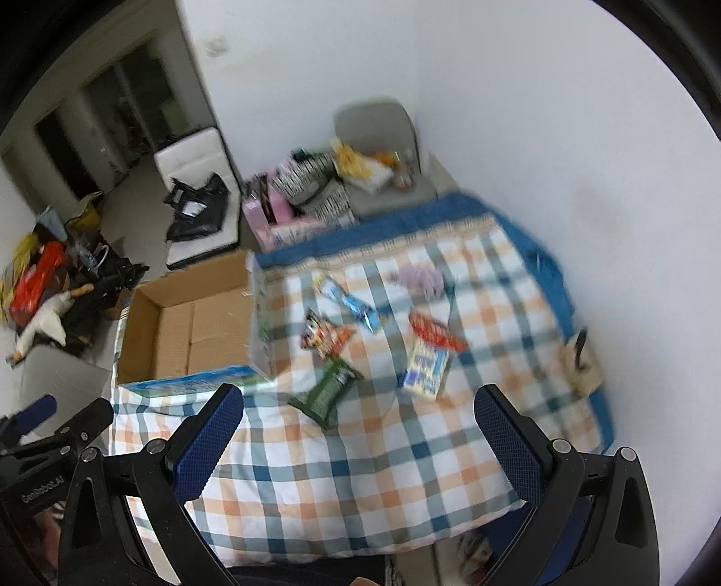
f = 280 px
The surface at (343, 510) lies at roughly 39.4 cm from the camera.
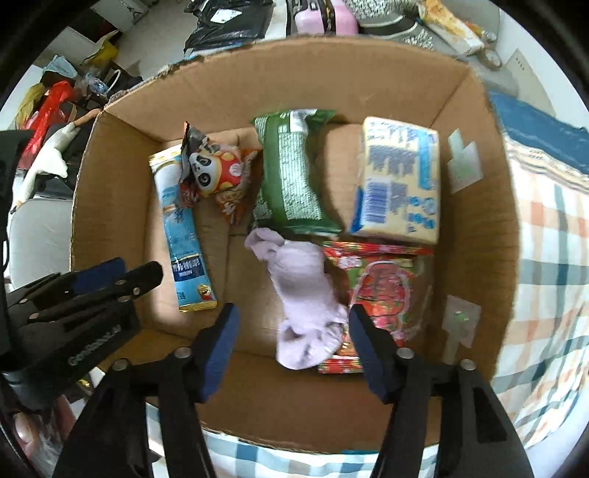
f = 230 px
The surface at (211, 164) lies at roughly 16.7 cm from the camera.
